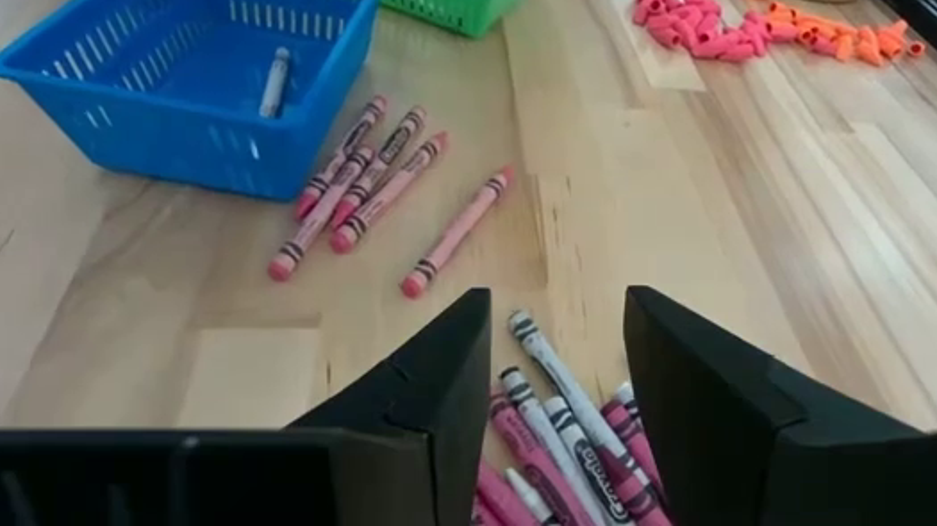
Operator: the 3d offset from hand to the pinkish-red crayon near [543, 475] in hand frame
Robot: Go 0.0 cm to the left, 9.1 cm down and 4.9 cm forward.
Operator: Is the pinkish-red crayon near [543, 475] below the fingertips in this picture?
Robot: Yes.
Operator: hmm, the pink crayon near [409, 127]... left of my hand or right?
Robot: From what I can see, left.
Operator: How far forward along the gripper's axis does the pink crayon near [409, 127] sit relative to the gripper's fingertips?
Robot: It's 19.9 cm.
